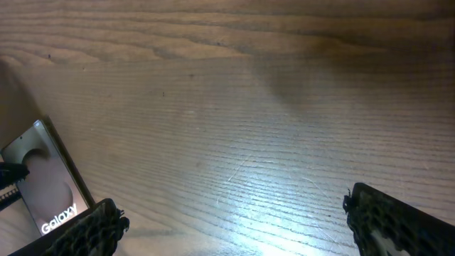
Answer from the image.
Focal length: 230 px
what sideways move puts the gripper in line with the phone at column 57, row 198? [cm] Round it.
Left by 22 centimeters.

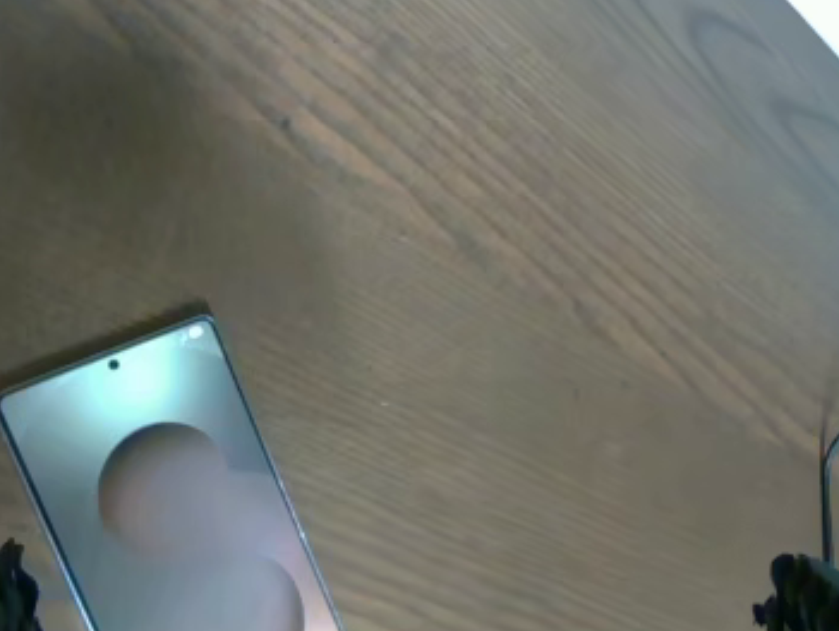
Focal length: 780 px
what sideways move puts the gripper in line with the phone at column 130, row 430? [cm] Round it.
Left by 10 centimeters.

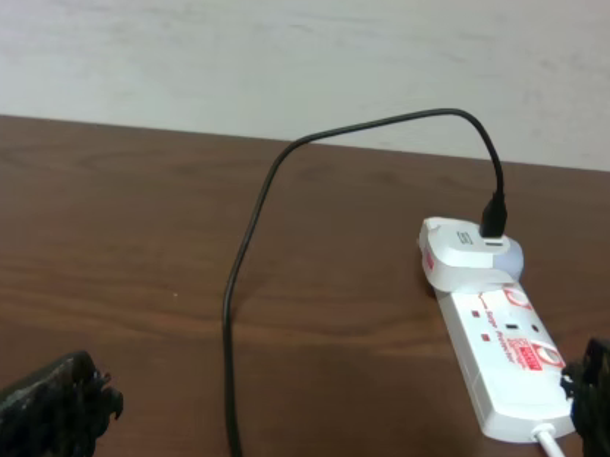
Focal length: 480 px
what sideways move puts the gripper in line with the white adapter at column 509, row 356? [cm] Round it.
Right by 11 centimeters.

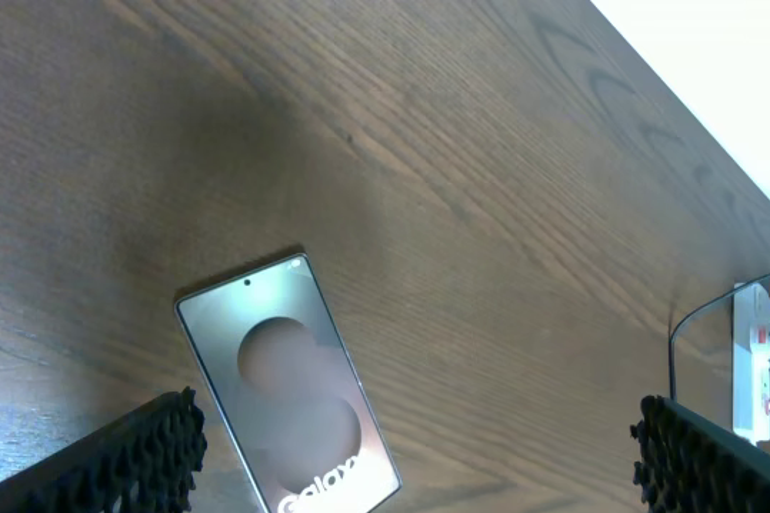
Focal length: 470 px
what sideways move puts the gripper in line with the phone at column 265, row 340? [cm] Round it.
Left by 9 centimeters.

